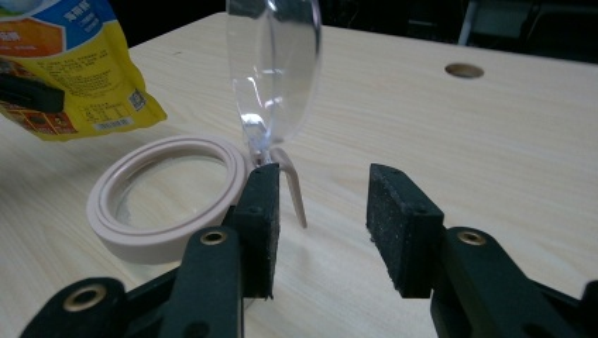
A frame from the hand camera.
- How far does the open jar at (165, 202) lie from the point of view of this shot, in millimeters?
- 270 millimeters.
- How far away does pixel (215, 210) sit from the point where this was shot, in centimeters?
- 13.8 centimeters.
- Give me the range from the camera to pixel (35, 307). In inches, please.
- 8.2 inches.
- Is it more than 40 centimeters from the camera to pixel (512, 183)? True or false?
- False.
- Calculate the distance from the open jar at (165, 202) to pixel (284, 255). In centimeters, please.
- 12.1 centimeters.
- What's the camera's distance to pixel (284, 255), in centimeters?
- 22.5 centimeters.
